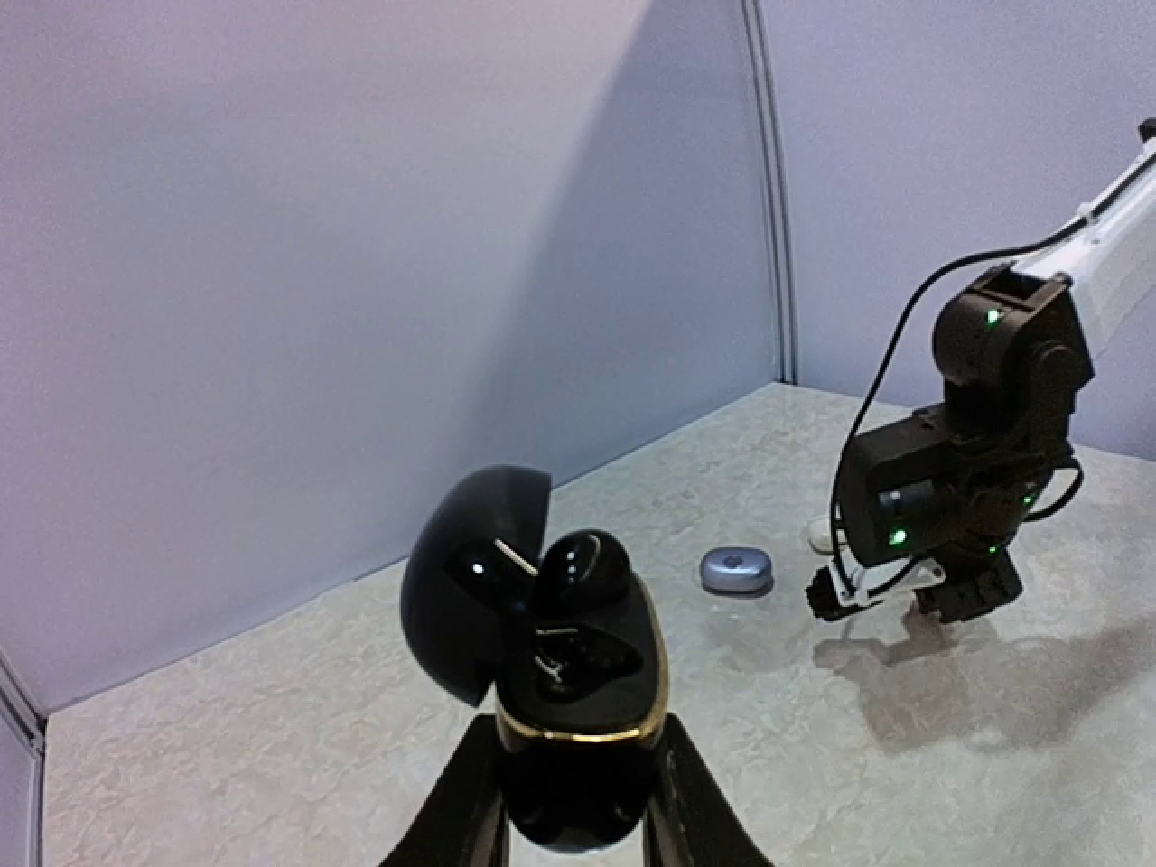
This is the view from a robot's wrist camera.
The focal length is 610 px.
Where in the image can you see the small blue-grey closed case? 737,571
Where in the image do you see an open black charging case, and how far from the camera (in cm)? 575,687, 7.1cm
